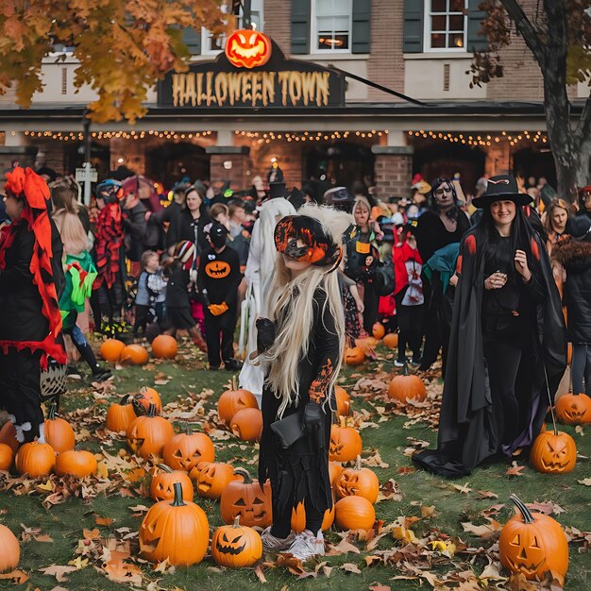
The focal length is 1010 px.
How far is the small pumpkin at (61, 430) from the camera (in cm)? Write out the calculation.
Edges: (56, 415), (56, 453)
Real size ≈ 27.6 cm
Apparent size = 453 - 415 = 38 px
Depth = focal length * real size / apparent size = 1010 * 27.6 / 38 = 733.6 cm
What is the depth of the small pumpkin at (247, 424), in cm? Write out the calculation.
Edges: (246, 408), (246, 441)
Real size ≈ 27.1 cm
Apparent size = 441 - 408 = 33 px
Depth = focal length * real size / apparent size = 1010 * 27.1 / 33 = 829.4 cm
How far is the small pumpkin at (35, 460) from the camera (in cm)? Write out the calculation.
Edges: (15, 460), (55, 460)
Real size ≈ 28.3 cm
Apparent size = 55 - 15 = 40 px
Depth = focal length * real size / apparent size = 1010 * 28.3 / 40 = 714.6 cm
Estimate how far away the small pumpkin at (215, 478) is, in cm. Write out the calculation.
Edges: (190, 474), (234, 474)
Real size ≈ 29.4 cm
Apparent size = 234 - 190 = 44 px
Depth = focal length * real size / apparent size = 1010 * 29.4 / 44 = 674.9 cm
